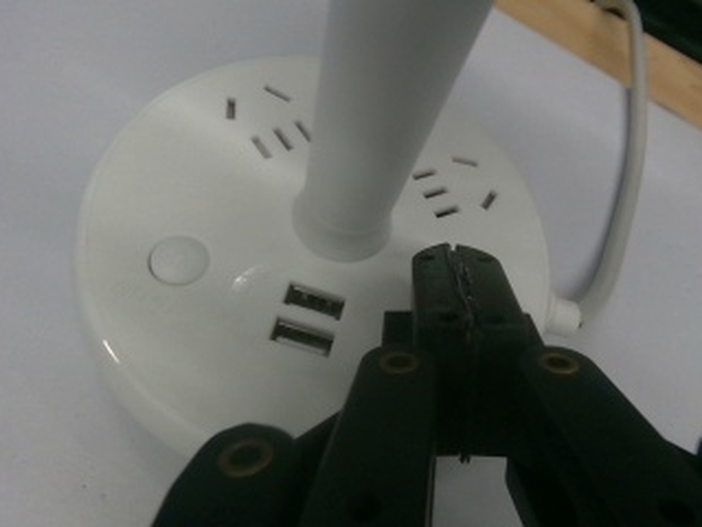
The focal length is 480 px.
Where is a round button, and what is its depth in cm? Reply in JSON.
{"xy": [178, 260], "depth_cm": 10.2}
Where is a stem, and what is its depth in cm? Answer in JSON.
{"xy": [389, 108], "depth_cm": 6.2}
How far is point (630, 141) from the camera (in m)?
0.209
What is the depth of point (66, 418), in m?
0.109
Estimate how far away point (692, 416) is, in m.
0.156
